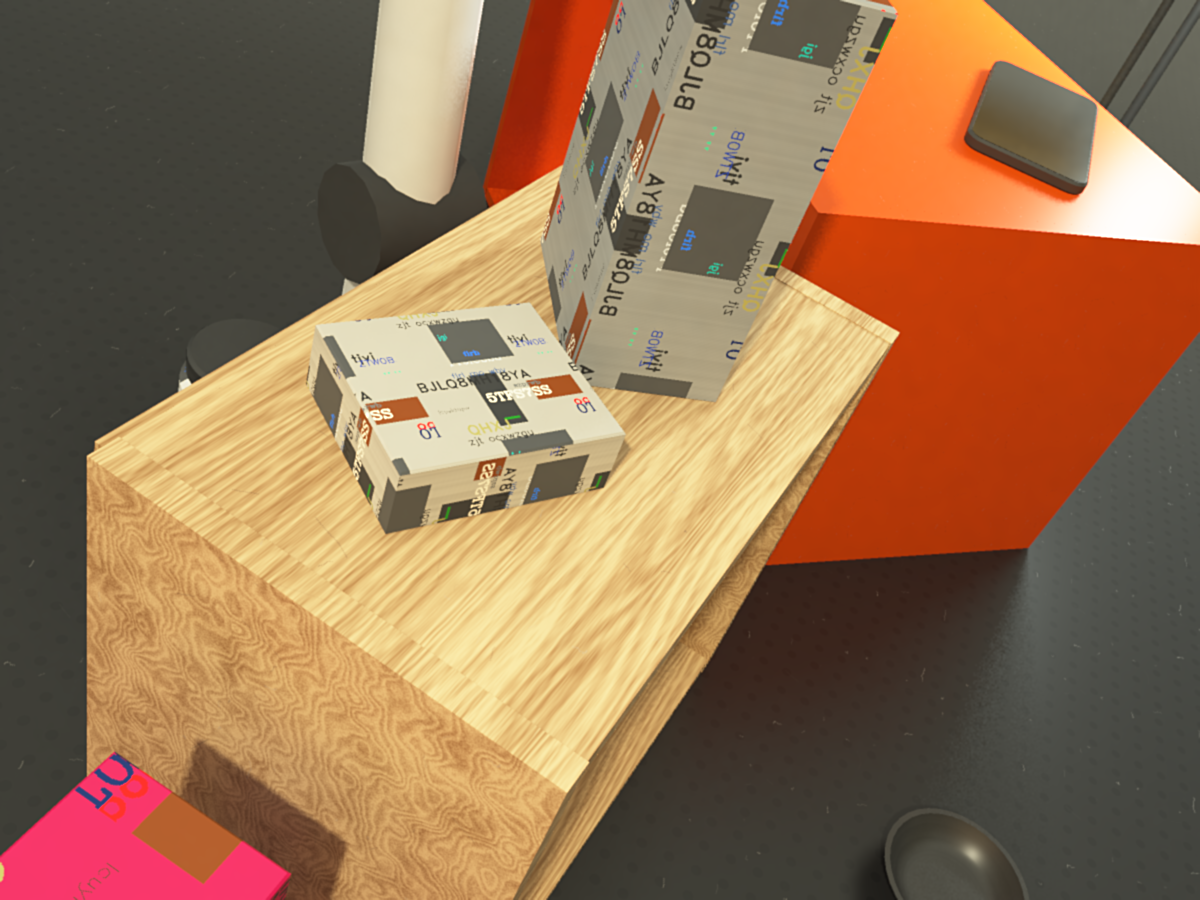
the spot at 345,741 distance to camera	14.1 inches
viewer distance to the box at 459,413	14.6 inches
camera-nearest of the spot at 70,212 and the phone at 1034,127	The phone at 1034,127
